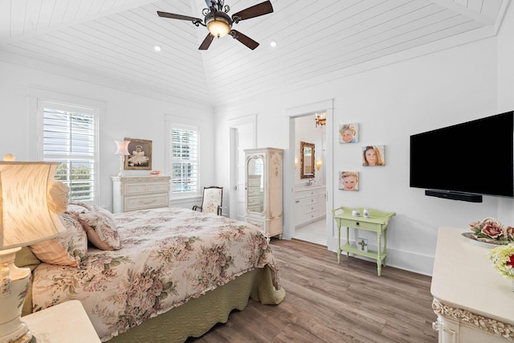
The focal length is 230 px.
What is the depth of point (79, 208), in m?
1.887
